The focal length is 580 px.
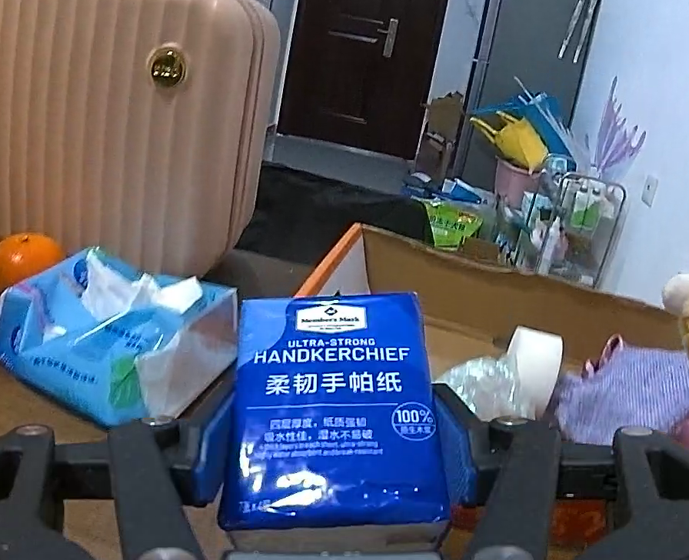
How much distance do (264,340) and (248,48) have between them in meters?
0.294

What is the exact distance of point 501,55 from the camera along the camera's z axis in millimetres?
2670

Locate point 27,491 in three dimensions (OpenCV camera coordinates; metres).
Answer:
(-0.048, 0.033, 0.074)

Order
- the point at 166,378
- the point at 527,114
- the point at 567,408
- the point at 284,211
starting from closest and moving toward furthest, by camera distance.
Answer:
1. the point at 166,378
2. the point at 567,408
3. the point at 284,211
4. the point at 527,114

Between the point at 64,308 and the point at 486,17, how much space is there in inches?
110.03

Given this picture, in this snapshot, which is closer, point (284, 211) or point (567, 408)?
point (567, 408)

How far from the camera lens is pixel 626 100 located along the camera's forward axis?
1963mm

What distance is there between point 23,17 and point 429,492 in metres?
0.421

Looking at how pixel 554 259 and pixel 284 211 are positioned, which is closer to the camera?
pixel 284 211

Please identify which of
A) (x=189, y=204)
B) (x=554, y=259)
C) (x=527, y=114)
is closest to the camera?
(x=189, y=204)

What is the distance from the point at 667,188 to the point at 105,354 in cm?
167.1

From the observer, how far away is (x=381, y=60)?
4.385m

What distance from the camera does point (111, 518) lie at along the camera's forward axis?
24.0 centimetres

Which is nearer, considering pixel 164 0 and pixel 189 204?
pixel 164 0

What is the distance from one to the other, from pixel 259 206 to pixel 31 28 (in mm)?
910

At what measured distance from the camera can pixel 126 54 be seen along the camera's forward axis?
355 millimetres

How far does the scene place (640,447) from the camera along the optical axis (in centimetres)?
8.9

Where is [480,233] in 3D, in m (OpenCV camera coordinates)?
(0.644, -0.217, 2.660)

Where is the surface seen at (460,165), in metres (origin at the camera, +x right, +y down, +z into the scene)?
(0.621, -0.609, 3.003)

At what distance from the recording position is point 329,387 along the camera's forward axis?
0.459ft

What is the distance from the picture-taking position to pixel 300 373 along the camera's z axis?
14.3cm

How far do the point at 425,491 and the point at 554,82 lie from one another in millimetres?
2957

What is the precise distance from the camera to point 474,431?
0.108 meters
